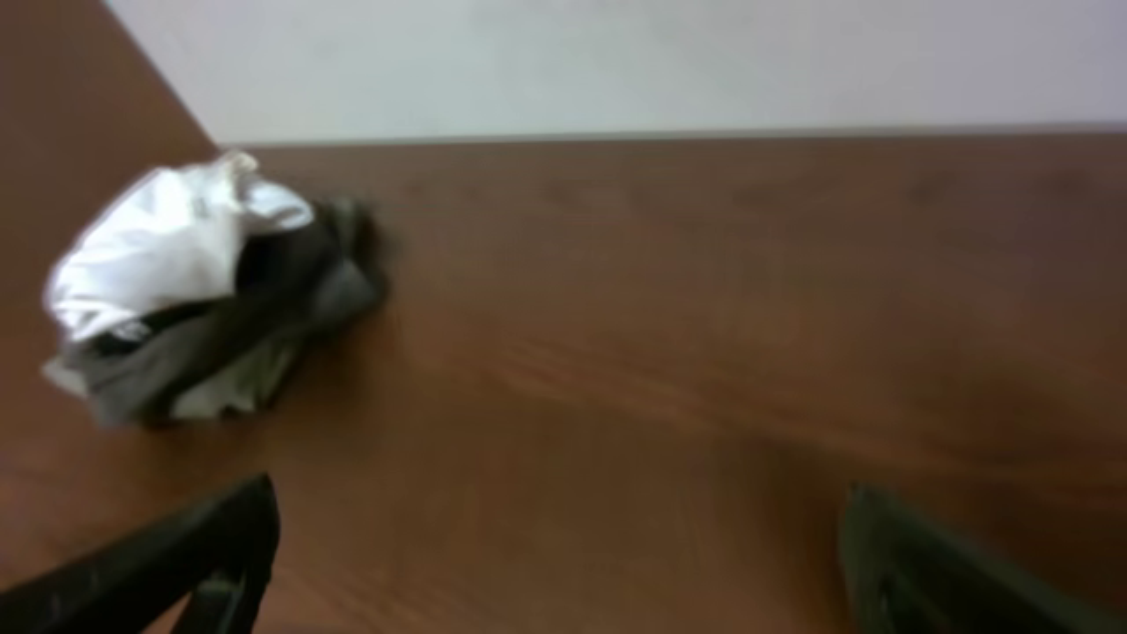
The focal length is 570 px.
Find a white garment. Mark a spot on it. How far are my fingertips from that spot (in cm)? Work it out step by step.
Where the fingertips would meet: pixel (557, 524), depth ≈ 9.5 cm
White garment: pixel (150, 261), depth ≈ 45.3 cm
Ahead = object depth - fingertip depth = 45.3 - 9.5 = 35.8 cm
Right of the fingertips ≈ -32.6 cm
Down from the fingertips ≈ -7.7 cm
Distance = √(ahead² + right² + down²) = √(35.8² + (-32.6)² + (-7.7)²) = 49.0 cm
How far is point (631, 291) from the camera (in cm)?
46.5
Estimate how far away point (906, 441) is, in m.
0.323
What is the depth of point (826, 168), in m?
0.504
